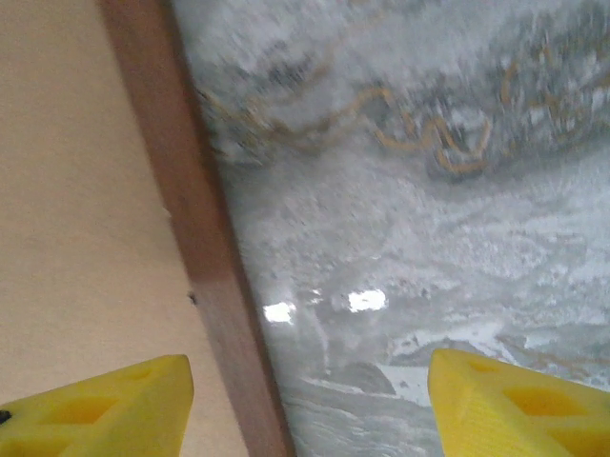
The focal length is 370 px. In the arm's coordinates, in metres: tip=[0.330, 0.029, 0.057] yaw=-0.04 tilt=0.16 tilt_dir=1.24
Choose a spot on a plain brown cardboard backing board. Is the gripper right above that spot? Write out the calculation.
Plain brown cardboard backing board: pixel (67, 190)
Going straight down, the gripper lands at: (303, 292)
Offset right in the picture ≈ -0.075 m
Offset up in the picture ≈ 0.040 m
Picture right, in the arm's axes = (cos(yaw), sin(yaw)) = (cos(-0.04), sin(-0.04)) = (0.999, -0.040)
Picture up, in the arm's axes = (-sin(yaw), cos(yaw)) = (0.040, 0.999)
Move = offset right × picture right + offset up × picture up = -0.075 × (0.999, -0.040) + 0.040 × (0.040, 0.999) = (-0.073, 0.043) m
New position = tip + move = (0.330, 0.029) + (-0.073, 0.043) = (0.257, 0.072) m
Distance to move = √((-0.073)² + 0.043²) = 0.085 m
Lined up (within 0.02 m)? 0.085 ≥ 0.02, so no
